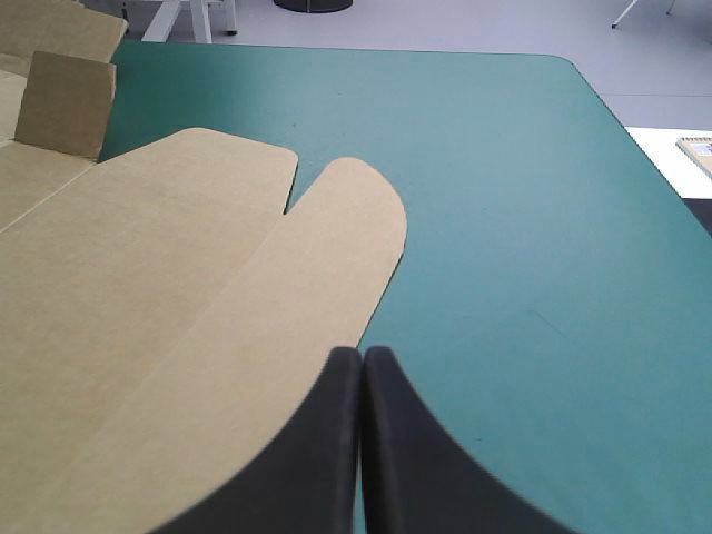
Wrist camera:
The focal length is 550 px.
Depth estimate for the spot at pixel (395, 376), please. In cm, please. 10cm
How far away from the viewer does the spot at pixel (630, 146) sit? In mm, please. 564mm
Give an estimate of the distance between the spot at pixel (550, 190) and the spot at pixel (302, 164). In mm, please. 225mm
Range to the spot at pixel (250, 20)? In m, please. 2.78m
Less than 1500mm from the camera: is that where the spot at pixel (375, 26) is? no
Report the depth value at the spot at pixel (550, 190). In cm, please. 49cm
